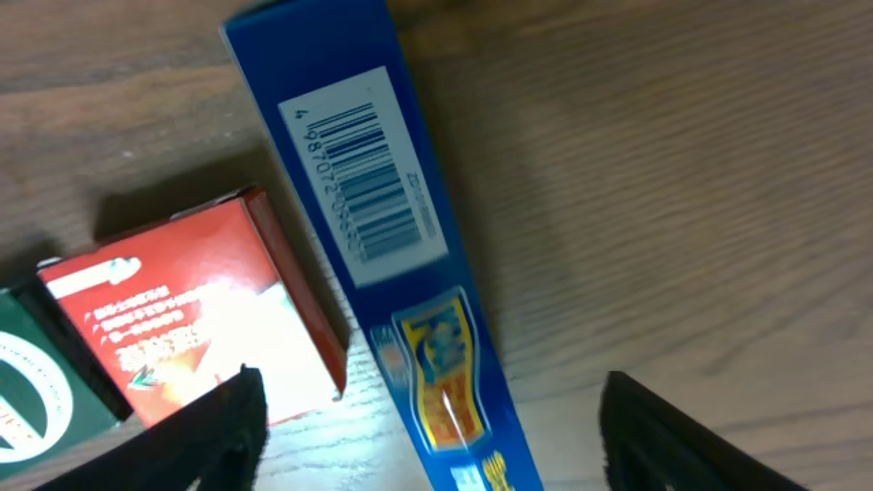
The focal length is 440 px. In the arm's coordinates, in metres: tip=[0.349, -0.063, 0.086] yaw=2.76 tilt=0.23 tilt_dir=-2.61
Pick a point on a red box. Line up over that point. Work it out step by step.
Red box: at (186, 300)
Spot straight below the gripper: (406, 293)
Gap right in the image ≈ -0.077 m
Gap up in the image ≈ 0.000 m
Image right, in the arm's axes = (cos(yaw), sin(yaw)) = (cos(2.76), sin(2.76)) = (-0.928, 0.372)
Image up, in the arm's axes = (-sin(yaw), cos(yaw)) = (-0.372, -0.928)
Move = gap right × image right + gap up × image up = -0.077 × (-0.928, 0.372) + 0.000 × (-0.372, -0.928) = (0.071, -0.029) m
Goal = tip + move = (0.349, -0.063) + (0.071, -0.029) = (0.420, -0.092) m
Distance to move = √(0.071² + (-0.029)²) = 0.077 m
Lined up already (within 0.02 m)? 0.077 ≥ 0.02, so no
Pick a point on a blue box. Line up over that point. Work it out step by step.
Blue box: at (314, 47)
Spot straight below the gripper: (406, 293)
Gap right in the image ≈ -0.028 m
Gap up in the image ≈ 0.084 m
Image right, in the arm's axes = (cos(yaw), sin(yaw)) = (cos(2.76), sin(2.76)) = (-0.928, 0.372)
Image up, in the arm's axes = (-sin(yaw), cos(yaw)) = (-0.372, -0.928)
Move = gap right × image right + gap up × image up = -0.028 × (-0.928, 0.372) + 0.084 × (-0.372, -0.928) = (-0.005, -0.088) m
Goal = tip + move = (0.349, -0.063) + (-0.005, -0.088) = (0.344, -0.151) m
Distance to move = √((-0.005)² + (-0.088)²) = 0.088 m
Lined up already (within 0.02 m)? 0.088 ≥ 0.02, so no
